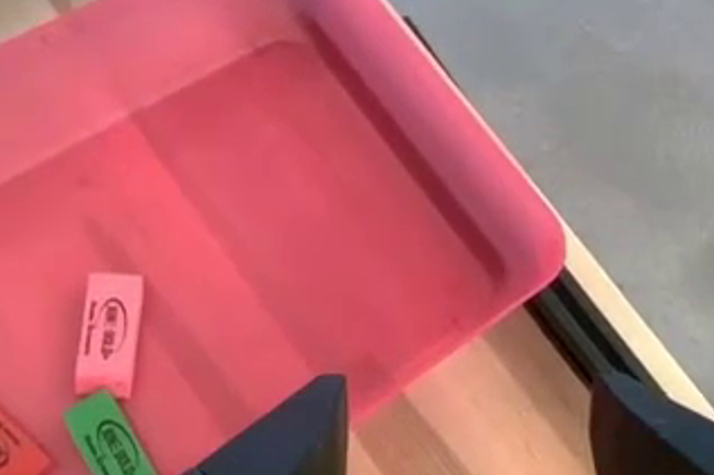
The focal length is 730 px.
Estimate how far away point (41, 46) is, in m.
0.271
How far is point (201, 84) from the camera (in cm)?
34.2
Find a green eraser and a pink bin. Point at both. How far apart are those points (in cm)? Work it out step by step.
Green eraser: pixel (104, 433), depth ≈ 28.3 cm
Pink bin: pixel (219, 140), depth ≈ 33.5 cm
Offset across the image ≈ 12.8 cm
Depth offset = 33.5 - 28.3 = 5.2 cm
Total distance = √(offset across the image² + depth offset²) = √(12.8² + 5.2²) = 13.8 cm
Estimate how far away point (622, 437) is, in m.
0.094
